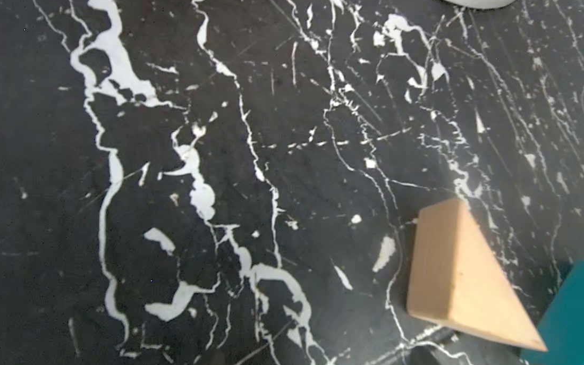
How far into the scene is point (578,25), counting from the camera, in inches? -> Approximately 8 inches
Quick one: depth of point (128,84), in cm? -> Approximately 14 centimeters
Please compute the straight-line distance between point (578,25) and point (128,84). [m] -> Approximately 0.26 meters
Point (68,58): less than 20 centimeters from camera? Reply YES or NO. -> YES
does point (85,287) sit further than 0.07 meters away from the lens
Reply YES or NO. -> YES
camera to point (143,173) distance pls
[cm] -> Approximately 13 centimeters
